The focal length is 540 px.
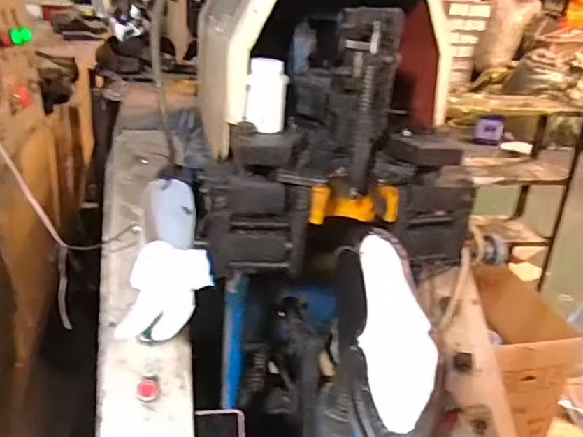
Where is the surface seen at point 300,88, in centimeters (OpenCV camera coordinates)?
(1.3, -19.2, 78.8)

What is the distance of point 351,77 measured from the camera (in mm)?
669

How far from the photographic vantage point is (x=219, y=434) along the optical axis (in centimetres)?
85.7

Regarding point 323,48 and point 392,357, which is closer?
point 392,357

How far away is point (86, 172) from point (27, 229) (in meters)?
1.048

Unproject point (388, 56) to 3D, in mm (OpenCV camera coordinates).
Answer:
(112, -187, 618)

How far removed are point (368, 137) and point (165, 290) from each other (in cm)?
32.2

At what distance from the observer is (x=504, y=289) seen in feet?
4.564

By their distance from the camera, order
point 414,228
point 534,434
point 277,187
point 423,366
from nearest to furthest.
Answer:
point 423,366, point 277,187, point 414,228, point 534,434

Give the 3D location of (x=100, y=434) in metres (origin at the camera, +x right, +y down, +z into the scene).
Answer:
(-0.271, 0.307, 0.759)

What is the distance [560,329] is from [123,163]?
3.567 ft

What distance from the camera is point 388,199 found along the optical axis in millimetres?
697

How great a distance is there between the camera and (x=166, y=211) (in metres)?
0.852

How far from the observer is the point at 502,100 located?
64.67 inches

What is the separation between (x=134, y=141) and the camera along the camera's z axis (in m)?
1.013

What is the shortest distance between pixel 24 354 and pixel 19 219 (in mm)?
253

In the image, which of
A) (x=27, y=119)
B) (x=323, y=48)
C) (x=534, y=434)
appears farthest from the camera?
(x=534, y=434)

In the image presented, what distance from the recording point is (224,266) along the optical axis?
2.283ft

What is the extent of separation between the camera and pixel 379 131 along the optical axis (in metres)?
0.657

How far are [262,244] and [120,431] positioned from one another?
344 millimetres

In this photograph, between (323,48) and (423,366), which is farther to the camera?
(323,48)

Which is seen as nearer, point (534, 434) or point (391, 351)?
point (391, 351)

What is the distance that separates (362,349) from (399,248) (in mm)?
176
